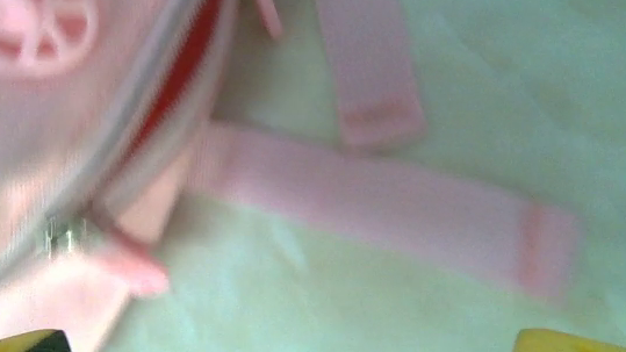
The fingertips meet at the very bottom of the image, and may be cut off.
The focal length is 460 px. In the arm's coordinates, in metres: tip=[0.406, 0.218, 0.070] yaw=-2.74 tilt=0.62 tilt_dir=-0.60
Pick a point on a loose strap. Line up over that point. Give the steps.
Loose strap: at (382, 203)
Spot straight below the gripper: (355, 296)
Gap right in the picture ≈ 0.009 m
Gap up in the picture ≈ 0.029 m
Picture right, in the arm's axes = (cos(yaw), sin(yaw)) = (cos(-2.74), sin(-2.74)) = (-0.920, -0.391)
Picture up, in the arm's axes = (-sin(yaw), cos(yaw)) = (0.391, -0.920)
Move = gap right · picture right + gap up · picture up = 0.009 · (-0.920, -0.391) + 0.029 · (0.391, -0.920) = (0.003, -0.030) m
Goal = tip + move = (0.406, 0.218) + (0.003, -0.030) = (0.409, 0.188) m
Length of the move = √(0.003² + (-0.030)²) = 0.030 m
Lined up to begin with (within 0.02 m)? 0.030 ≥ 0.02, so no
